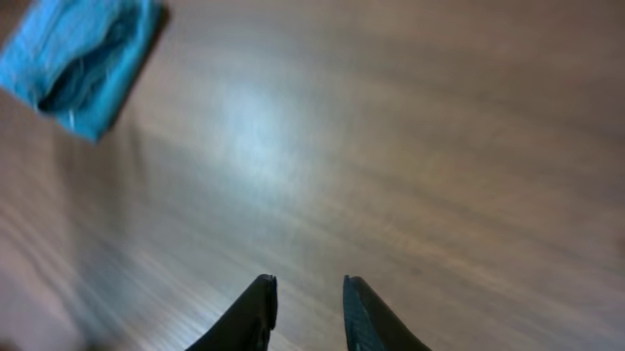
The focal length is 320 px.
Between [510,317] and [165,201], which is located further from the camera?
[165,201]

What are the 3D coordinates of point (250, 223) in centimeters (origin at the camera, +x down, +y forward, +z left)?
(5.4, 34.4, 6.4)

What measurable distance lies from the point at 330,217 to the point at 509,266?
0.160 metres

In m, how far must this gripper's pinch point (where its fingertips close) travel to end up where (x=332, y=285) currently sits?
0.222

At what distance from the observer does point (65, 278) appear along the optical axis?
1.344 ft

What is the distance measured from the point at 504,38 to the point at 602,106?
10.2 cm

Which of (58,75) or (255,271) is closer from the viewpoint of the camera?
(255,271)

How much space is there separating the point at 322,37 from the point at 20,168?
1.634 feet

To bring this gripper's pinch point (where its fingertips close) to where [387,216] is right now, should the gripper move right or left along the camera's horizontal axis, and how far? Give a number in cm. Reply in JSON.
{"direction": "right", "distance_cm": 7.4}

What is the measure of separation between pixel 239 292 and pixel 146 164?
8.16 inches

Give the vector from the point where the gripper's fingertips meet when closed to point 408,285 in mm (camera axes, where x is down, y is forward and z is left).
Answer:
(65, 188, -89)

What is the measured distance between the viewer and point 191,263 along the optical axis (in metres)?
0.356

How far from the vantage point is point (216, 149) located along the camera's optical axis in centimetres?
37.8

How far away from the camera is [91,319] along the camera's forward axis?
15.08 inches

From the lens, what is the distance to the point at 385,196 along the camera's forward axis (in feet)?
1.004

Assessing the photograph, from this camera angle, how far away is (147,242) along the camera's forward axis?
0.380 meters

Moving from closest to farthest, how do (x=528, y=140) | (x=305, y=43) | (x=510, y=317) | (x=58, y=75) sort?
1. (x=510, y=317)
2. (x=528, y=140)
3. (x=305, y=43)
4. (x=58, y=75)

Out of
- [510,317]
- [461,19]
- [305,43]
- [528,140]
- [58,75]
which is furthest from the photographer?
[58,75]

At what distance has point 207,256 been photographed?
1.153 ft

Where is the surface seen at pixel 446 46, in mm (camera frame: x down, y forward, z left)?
(-130, 319, -139)

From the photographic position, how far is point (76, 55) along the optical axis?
40.6 cm

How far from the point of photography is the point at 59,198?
444mm

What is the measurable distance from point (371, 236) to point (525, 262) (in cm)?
12.8

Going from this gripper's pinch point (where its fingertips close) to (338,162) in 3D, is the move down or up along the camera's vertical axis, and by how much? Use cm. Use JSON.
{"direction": "up", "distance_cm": 4.7}

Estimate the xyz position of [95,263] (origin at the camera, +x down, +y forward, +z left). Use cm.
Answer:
(11.4, 39.9, 27.3)

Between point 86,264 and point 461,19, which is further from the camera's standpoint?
point 86,264

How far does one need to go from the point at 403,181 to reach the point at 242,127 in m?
0.193
